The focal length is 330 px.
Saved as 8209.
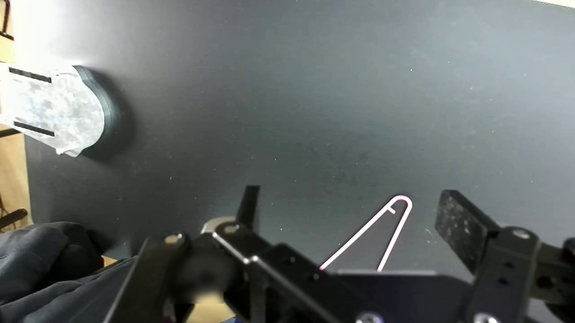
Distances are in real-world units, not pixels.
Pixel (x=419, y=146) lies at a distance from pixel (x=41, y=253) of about 0.73 meters.
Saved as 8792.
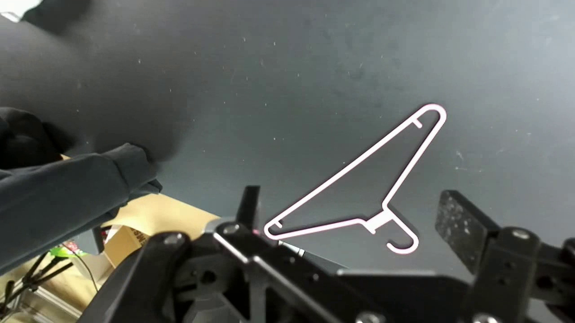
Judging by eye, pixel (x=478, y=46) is 0.42 meters from the camera.
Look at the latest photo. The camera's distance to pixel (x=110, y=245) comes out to 1.55 meters.
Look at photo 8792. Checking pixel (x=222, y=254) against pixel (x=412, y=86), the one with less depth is pixel (x=222, y=254).
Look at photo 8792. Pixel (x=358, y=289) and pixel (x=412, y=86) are 0.43 meters apart.
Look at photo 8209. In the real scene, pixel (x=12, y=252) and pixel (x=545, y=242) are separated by 0.96 meters, point to point.
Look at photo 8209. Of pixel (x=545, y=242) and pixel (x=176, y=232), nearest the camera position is pixel (x=545, y=242).
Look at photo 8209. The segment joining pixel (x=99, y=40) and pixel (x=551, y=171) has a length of 0.83 meters.
